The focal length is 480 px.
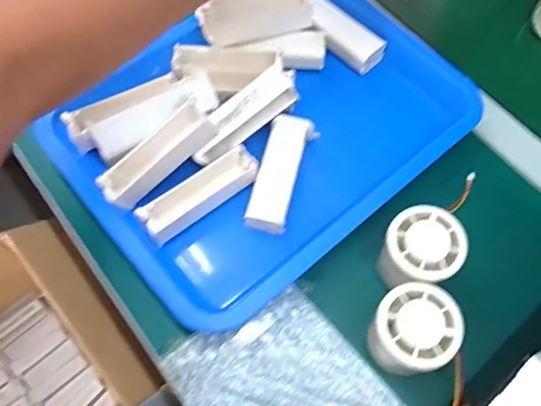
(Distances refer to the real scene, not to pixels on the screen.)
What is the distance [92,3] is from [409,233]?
0.267 metres

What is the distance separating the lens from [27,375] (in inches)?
35.24

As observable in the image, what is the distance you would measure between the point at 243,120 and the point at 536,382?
0.287 meters

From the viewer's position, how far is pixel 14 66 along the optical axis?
0.969 ft

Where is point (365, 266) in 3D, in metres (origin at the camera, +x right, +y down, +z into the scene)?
(0.080, 0.053, 0.397)

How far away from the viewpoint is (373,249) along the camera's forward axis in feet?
1.317

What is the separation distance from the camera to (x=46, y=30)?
0.314m

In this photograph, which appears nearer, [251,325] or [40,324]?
[251,325]

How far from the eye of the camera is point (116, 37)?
1.124 feet

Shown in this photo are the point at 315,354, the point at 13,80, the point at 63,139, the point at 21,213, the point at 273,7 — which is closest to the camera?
the point at 13,80

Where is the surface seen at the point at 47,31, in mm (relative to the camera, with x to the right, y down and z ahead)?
(-139, -108, 314)

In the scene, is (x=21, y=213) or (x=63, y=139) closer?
(x=63, y=139)

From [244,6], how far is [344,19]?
9.9 cm

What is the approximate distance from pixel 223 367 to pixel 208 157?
17.1 centimetres

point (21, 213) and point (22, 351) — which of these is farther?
point (22, 351)

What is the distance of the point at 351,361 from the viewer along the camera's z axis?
36.2cm

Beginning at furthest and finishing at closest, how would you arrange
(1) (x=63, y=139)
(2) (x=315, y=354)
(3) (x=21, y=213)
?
1. (3) (x=21, y=213)
2. (1) (x=63, y=139)
3. (2) (x=315, y=354)

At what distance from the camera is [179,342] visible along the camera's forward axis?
1.219 feet

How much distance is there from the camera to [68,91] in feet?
1.110

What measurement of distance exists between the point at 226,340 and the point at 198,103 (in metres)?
0.196

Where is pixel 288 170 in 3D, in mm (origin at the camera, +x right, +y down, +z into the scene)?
(16, -28, 411)

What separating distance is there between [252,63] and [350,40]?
0.101 m

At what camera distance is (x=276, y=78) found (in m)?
0.408
